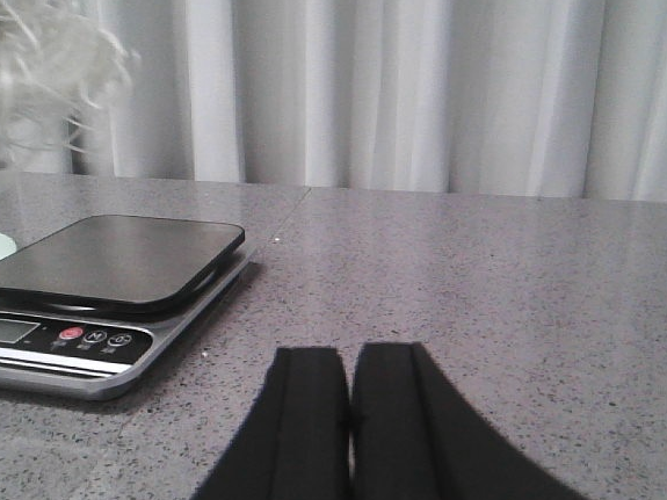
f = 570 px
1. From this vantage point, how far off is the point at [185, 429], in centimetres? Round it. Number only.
28
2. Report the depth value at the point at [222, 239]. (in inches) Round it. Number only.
17
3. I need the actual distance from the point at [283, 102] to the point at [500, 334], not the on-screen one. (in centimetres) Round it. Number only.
46
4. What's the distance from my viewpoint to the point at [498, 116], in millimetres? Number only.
689
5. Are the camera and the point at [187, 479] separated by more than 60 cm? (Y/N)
N.
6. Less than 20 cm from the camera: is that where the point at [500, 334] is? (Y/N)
N.
